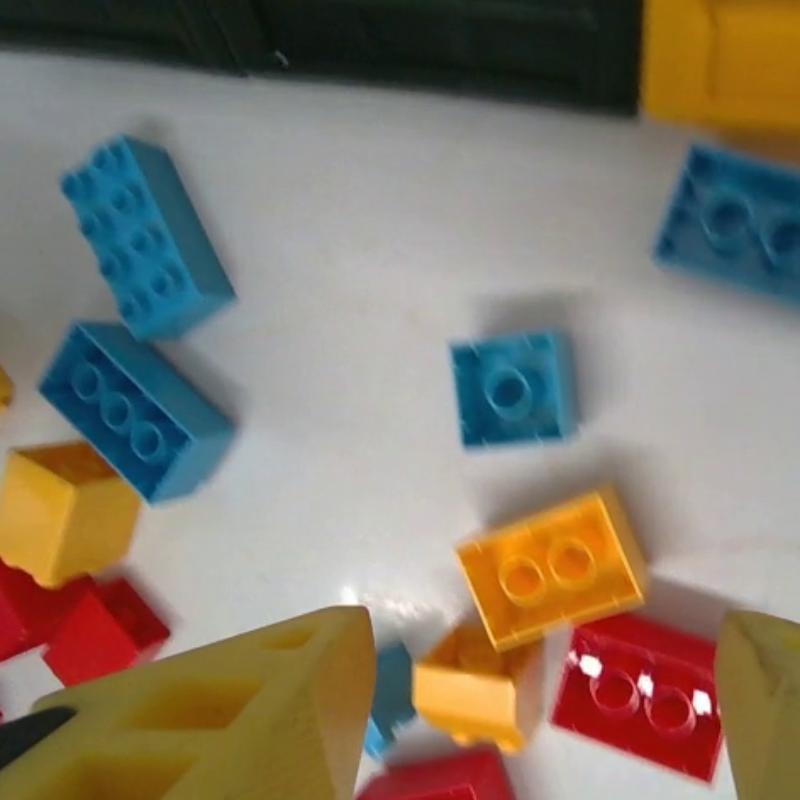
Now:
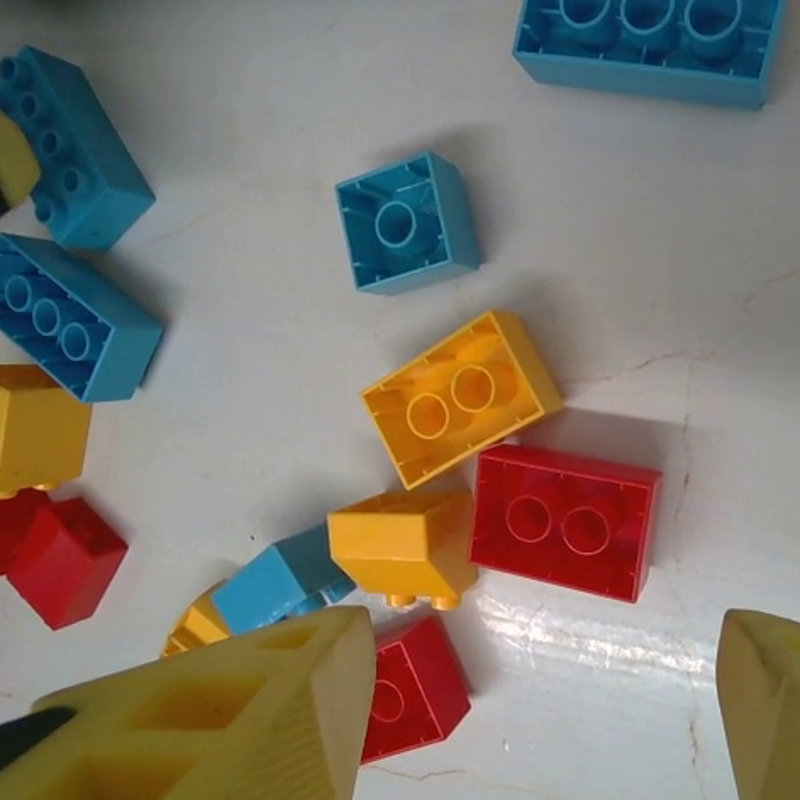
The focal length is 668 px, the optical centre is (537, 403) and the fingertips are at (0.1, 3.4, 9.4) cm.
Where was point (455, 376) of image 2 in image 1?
[554, 548]
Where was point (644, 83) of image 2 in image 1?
[775, 299]
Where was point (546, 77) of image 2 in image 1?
[675, 272]
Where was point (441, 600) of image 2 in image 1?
[511, 747]
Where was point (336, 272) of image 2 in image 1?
[429, 410]
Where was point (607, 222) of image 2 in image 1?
[712, 411]
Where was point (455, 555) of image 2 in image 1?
[533, 710]
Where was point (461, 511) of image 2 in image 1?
[544, 671]
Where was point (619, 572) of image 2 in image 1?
[698, 753]
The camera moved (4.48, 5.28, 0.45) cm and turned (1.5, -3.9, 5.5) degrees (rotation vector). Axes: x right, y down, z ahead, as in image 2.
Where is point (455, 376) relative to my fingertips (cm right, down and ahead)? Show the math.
Same point in image 1: (554, 548)
Lens distortion: small
Corrected for the turn = (554, 548) rotated by (-1.5, 3.9, -5.5) degrees = (615, 563)
Disparity in y = 563 - 376 = 187 px
Pixels from centre = 563 - 403 = 160 px
Depth = (focal length * move down - pixels from centre * move ahead) / disparity = (668 * 5.28 - 160 * 0.45) / 187 = (3527.04 - 72) / 187 = 3455.04 / 187 = 18.5 cm
Right of the camera = (x - centre x) * depth / focal length = (455 - 537) * 18.5 / 668 = -2.3 cm
Down from the camera = (y - centre y) * depth / focal length = (376 - 403) * 18.5 / 668 = -0.7 cm
Offset = (right, down, depth) - fingertips = (-2.3, -0.7, 18.5) - (0.1, 3.4, 9.4) = (-2.4, -4.1, 9.1) cm
Would the fingertips close on that exact spot? no
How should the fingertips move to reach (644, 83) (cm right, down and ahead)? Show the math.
Same point in image 1: (775, 299)
Lens distortion: small
Corrected for the turn = (775, 299) rotated by (-1.5, 3.9, -5.5) degrees = (816, 289)
Disparity in y = 289 - 83 = 206 px
Pixels from centre = 289 - 403 = -114 px
Depth = (focal length * move down - pixels from centre * move ahead) / disparity = (668 * 5.28 - (-114) * 0.45) / 206 = (3527.04 - (-51.3)) / 206 = 3578.34 / 206 = 17.4 cm
Right of the camera = (x - centre x) * depth / focal length = (644 - 537) * 17.4 / 668 = 2.8 cm
Down from the camera = (y - centre y) * depth / focal length = (83 - 403) * 17.4 / 668 = -8.3 cm
Offset = (right, down, depth) - fingertips = (2.8, -8.3, 17.4) - (0.1, 3.4, 9.4) = (2.7, -11.7, 8.0) cm
Would the fingertips close on that exact spot? no
